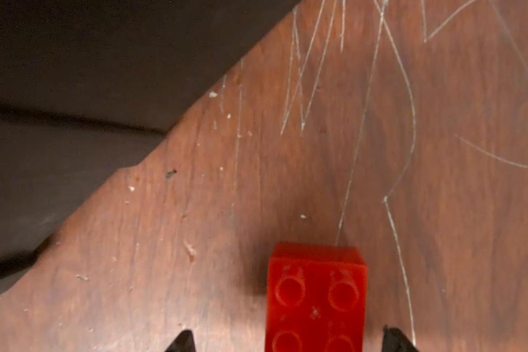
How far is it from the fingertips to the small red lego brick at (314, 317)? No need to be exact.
Approximately 0.01 metres.
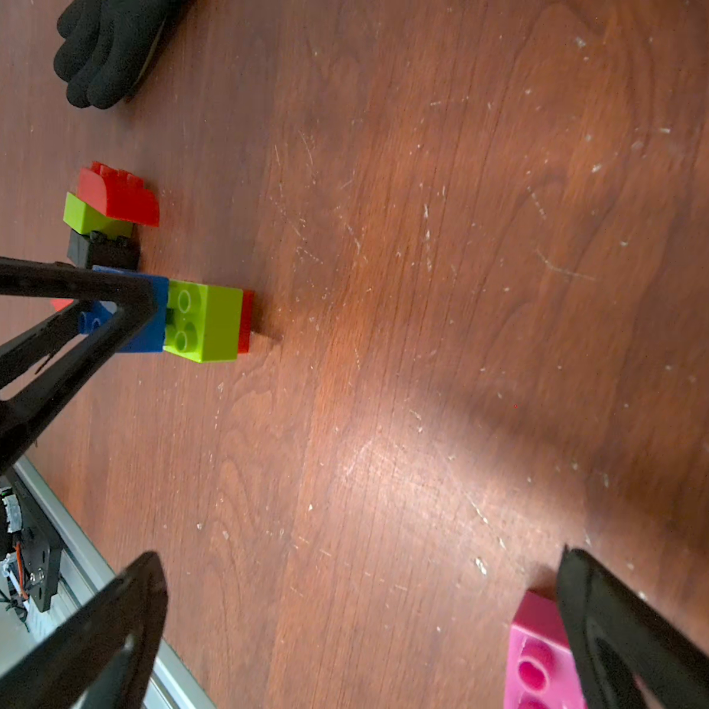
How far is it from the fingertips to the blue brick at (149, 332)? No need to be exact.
Approximately 0.14 metres.
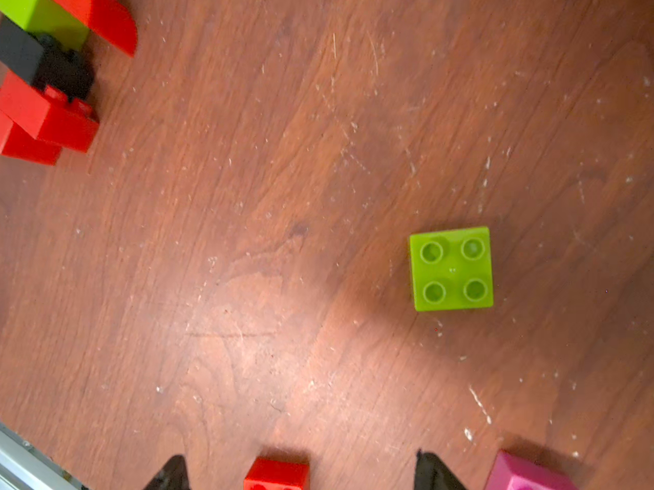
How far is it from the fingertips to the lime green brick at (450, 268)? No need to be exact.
Approximately 0.10 metres.
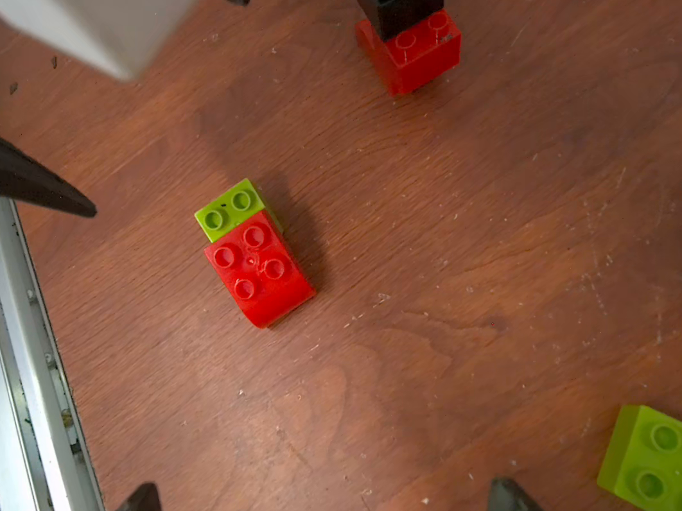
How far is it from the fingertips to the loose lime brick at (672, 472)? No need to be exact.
Approximately 0.13 metres.
